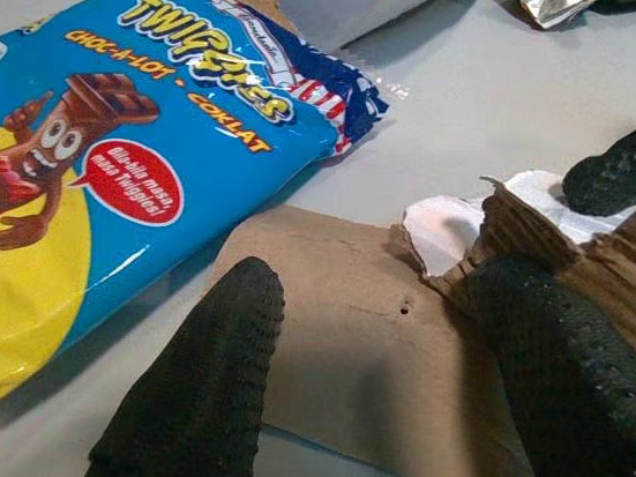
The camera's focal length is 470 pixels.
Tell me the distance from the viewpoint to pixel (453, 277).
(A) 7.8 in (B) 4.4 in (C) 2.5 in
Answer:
B
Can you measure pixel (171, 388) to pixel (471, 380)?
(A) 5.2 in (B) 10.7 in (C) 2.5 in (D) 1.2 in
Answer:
C
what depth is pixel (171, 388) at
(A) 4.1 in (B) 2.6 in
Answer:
B
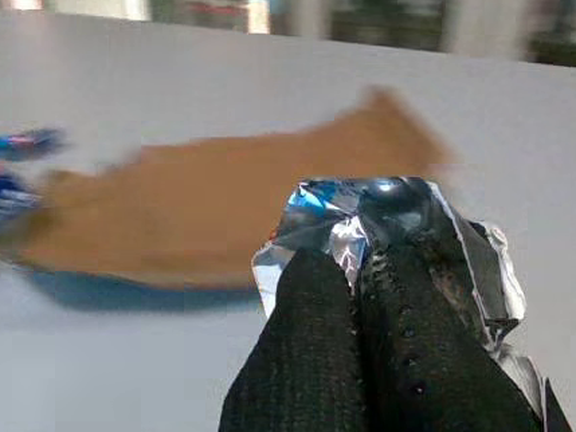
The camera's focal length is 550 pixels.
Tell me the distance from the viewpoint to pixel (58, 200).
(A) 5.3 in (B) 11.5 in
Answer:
B
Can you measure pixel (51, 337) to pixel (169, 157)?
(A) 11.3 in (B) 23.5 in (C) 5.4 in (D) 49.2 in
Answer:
C
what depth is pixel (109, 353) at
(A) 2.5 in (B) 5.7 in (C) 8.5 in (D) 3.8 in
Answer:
C
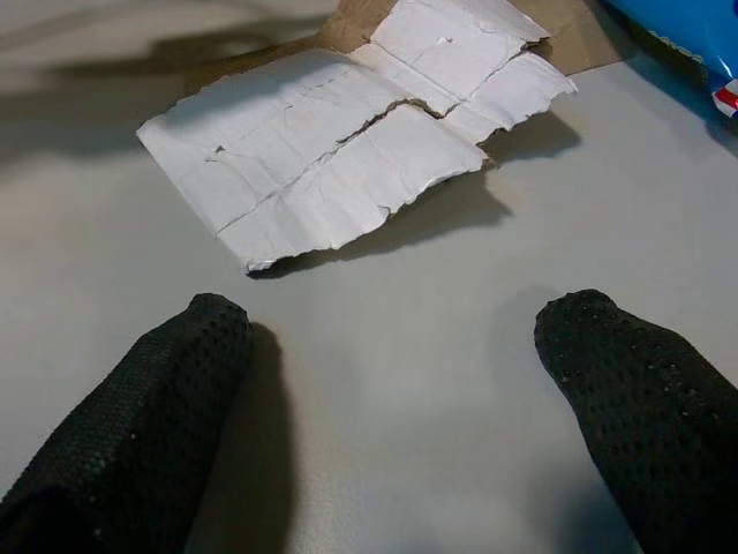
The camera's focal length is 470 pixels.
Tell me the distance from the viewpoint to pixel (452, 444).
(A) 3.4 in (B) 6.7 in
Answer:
A
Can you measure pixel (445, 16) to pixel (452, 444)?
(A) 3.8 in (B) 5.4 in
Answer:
B
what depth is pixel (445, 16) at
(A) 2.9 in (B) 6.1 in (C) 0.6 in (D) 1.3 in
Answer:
B
